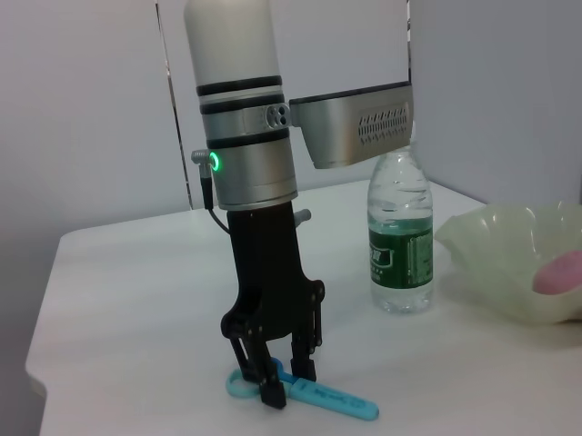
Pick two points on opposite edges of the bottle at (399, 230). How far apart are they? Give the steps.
Real span ~ 5.8 cm
Edge pixels: (368, 230), (432, 230)
Apparent span = 432 - 368 = 64 px
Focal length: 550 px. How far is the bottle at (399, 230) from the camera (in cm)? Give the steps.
Depth = focal length * real span / apparent span = 550 * 5.8 / 64 = 49.8 cm
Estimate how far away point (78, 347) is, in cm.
52.0
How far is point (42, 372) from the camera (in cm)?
48.5
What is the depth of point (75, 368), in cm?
48.6
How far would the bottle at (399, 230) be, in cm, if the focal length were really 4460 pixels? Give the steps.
Depth = focal length * real span / apparent span = 4460 * 5.8 / 64 = 404.2 cm
